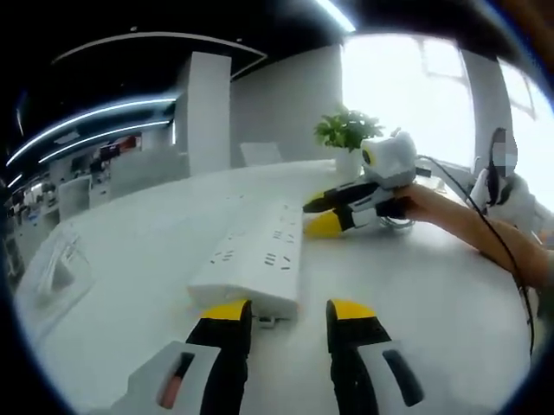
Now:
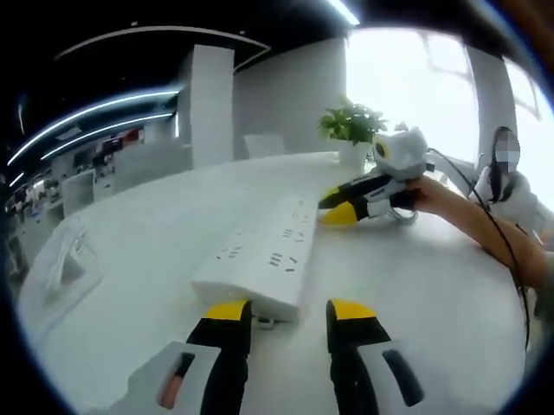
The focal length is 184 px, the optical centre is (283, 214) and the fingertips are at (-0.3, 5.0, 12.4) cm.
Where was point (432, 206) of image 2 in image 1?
[423, 213]
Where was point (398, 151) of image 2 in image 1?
[385, 158]
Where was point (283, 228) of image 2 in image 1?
[273, 230]
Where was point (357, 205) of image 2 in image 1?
[342, 214]
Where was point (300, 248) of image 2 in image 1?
[292, 248]
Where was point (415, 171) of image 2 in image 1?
[403, 179]
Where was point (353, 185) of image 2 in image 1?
[339, 191]
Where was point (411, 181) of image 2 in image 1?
[399, 189]
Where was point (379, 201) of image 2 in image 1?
[365, 211]
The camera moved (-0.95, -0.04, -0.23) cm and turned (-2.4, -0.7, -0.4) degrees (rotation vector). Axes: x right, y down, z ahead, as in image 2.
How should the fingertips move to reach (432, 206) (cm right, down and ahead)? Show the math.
Same point in image 1: (423, 213)
Lens distortion: too large to triangulate
Depth by eye ≈ 22.1 cm
Right of the camera ≈ 23.7 cm
Down from the camera ≈ -1.4 cm
Offset = (right, down, depth) - fingertips = (23.7, -1.4, 22.1) - (-0.3, 5.0, 12.4) = (24.0, -6.4, 9.7) cm
Would the fingertips close on that exact spot? no
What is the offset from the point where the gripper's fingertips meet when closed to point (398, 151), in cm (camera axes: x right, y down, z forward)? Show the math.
Same point in image 1: (385, 158)
Lens distortion: too large to triangulate
Depth by eye ≈ 20.2 cm
Right of the camera ≈ 15.5 cm
Down from the camera ≈ -8.5 cm
Offset = (right, down, depth) - fingertips = (15.5, -8.5, 20.2) - (-0.3, 5.0, 12.4) = (15.8, -13.5, 7.8) cm
Would the fingertips close on that exact spot? no
